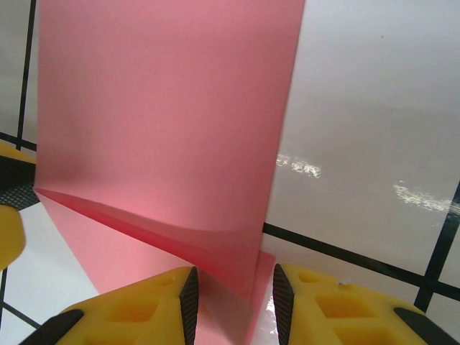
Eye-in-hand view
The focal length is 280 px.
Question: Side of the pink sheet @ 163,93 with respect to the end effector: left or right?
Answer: My answer: left.

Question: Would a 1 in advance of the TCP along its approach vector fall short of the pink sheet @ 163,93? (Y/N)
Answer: Y

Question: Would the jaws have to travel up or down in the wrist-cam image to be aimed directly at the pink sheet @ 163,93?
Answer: In the picture, up.

